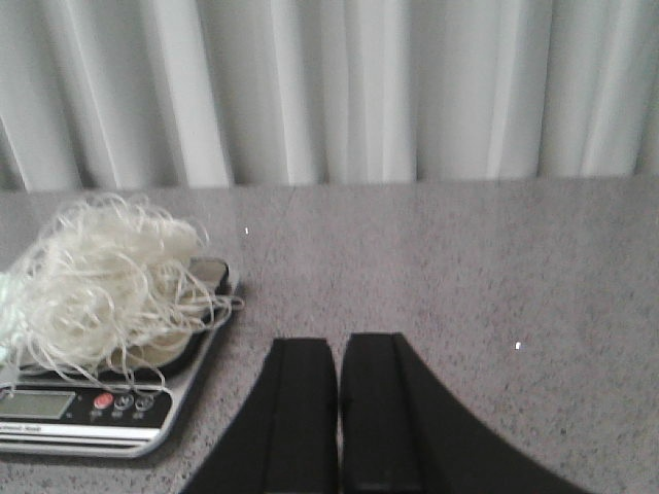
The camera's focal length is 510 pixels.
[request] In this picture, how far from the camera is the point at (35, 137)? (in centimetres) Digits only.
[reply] 74.6
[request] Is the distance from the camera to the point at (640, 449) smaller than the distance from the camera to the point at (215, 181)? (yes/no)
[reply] Yes
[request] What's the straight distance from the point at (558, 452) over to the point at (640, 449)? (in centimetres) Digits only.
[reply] 5.1
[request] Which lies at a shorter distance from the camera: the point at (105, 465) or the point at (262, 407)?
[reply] point at (262, 407)
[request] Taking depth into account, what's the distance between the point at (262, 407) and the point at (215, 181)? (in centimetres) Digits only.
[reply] 69.8
